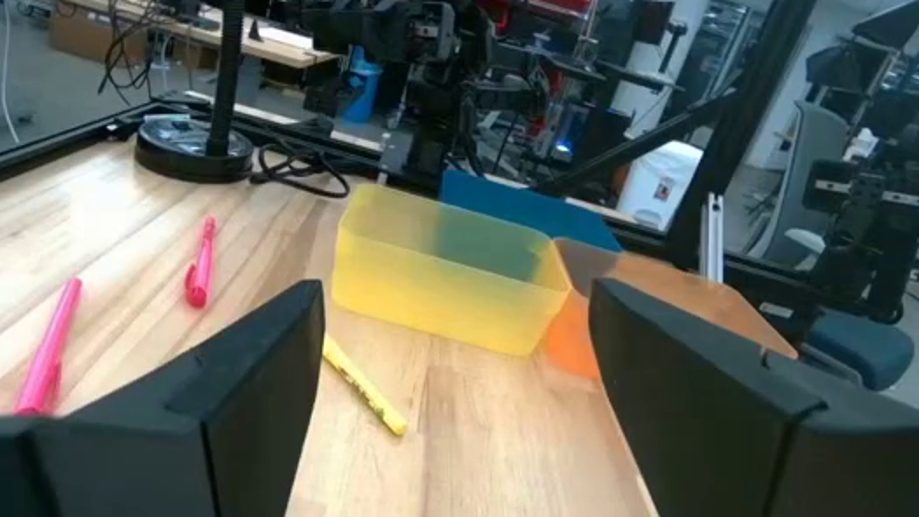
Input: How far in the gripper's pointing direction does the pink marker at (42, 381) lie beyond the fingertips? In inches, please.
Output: 5.8 in
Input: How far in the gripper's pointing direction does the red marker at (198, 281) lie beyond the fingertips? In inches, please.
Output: 10.7 in
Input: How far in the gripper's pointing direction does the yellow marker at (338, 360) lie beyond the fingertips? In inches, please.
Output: 8.8 in
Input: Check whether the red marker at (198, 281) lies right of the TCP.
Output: no
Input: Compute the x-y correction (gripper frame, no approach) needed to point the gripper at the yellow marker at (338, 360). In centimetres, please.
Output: left by 5.9 cm / down by 16.6 cm
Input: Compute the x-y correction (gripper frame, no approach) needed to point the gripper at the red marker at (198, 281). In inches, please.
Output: left by 6.5 in / down by 5.2 in
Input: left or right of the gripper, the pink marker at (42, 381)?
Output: left
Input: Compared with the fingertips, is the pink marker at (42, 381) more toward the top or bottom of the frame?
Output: bottom
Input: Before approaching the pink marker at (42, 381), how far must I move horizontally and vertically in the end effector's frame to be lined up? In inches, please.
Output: left by 7.9 in / down by 5.0 in
